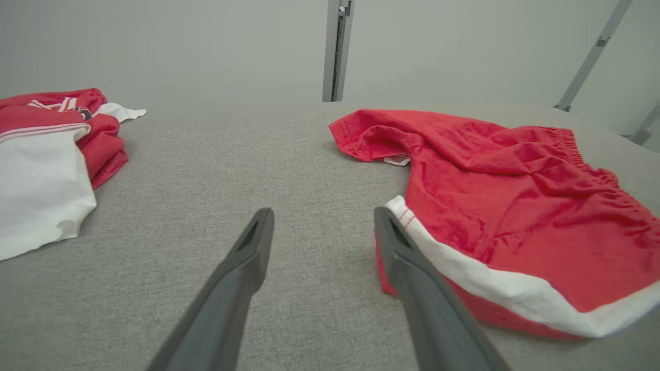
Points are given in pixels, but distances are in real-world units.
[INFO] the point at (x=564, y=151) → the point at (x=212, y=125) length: 16 inches
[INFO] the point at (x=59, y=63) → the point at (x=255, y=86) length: 18 inches
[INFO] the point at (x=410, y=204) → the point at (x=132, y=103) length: 30 inches
